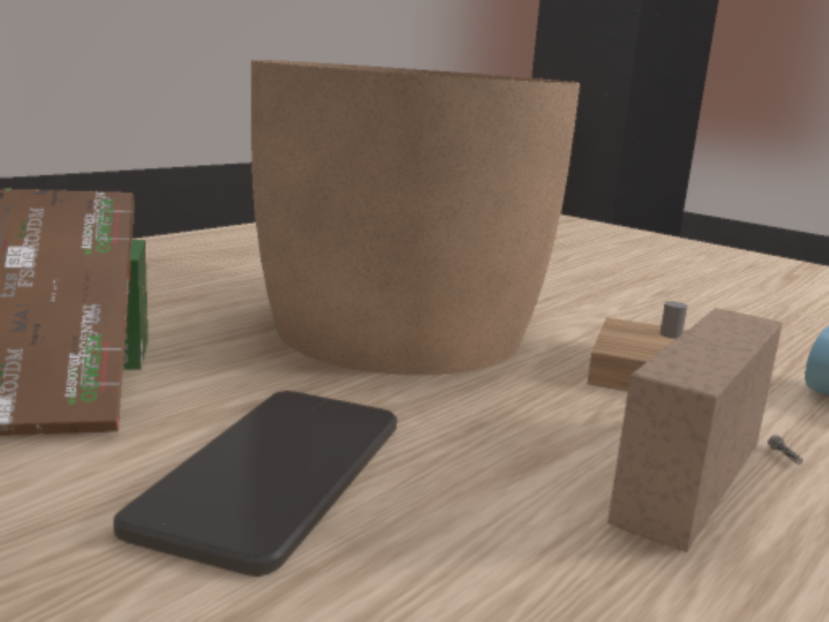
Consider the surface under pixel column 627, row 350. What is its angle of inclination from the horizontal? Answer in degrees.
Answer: Around 2°.
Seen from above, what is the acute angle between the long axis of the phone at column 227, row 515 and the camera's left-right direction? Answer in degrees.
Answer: Around 72°.
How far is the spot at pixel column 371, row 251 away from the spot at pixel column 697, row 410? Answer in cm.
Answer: Around 20.6 centimetres.
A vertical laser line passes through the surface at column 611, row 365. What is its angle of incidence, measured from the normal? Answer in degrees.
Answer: Around 89°.
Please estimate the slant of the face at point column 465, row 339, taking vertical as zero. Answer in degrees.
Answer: Around 14°.
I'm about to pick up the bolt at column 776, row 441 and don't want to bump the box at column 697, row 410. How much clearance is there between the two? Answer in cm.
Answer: Around 0.5 centimetres.
